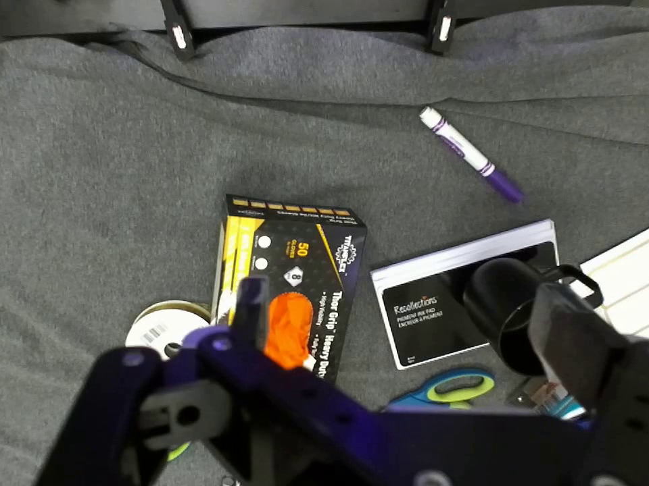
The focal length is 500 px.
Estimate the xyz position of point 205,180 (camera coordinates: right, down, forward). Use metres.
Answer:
(-0.121, -0.064, 0.501)

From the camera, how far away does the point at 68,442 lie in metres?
0.083

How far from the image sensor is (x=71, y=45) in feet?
1.482

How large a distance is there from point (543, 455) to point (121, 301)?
0.520m

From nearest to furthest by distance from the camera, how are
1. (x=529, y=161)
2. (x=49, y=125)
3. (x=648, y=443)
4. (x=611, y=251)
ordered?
(x=648, y=443) < (x=49, y=125) < (x=529, y=161) < (x=611, y=251)

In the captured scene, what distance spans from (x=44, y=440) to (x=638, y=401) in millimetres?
664

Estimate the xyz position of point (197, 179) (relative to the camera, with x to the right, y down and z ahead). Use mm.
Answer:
(-129, -65, 501)

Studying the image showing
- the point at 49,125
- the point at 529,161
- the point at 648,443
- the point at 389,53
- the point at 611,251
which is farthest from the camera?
the point at 611,251

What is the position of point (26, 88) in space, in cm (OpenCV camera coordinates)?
(-28.2, -14.6, 46.3)

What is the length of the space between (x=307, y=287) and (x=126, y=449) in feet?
1.294

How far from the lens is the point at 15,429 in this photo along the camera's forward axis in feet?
1.896

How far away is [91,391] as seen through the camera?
0.314 ft

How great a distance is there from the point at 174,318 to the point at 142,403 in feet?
1.504

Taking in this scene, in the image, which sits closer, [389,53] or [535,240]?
[389,53]

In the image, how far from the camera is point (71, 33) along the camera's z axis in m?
0.455

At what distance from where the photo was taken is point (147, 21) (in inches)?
17.72

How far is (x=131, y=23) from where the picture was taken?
45.0cm

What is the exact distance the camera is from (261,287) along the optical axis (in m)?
0.149

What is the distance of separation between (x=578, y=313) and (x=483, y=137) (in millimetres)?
394

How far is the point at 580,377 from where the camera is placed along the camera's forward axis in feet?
0.445

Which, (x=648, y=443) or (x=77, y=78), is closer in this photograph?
(x=648, y=443)

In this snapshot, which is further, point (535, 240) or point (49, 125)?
point (535, 240)

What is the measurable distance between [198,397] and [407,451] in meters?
0.055
